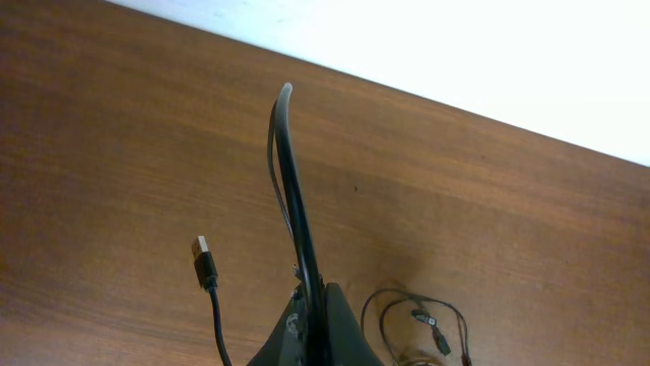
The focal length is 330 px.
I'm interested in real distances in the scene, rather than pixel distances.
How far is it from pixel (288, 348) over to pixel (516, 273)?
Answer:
54.1 cm
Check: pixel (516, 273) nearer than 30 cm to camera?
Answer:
nope
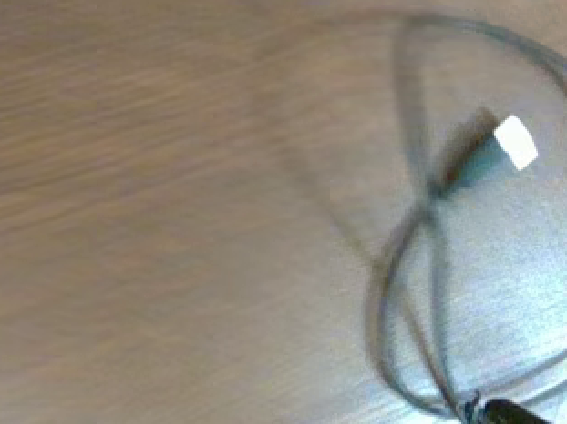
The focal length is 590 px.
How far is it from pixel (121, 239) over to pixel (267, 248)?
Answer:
6.7 cm
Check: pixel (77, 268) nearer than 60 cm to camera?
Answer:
yep
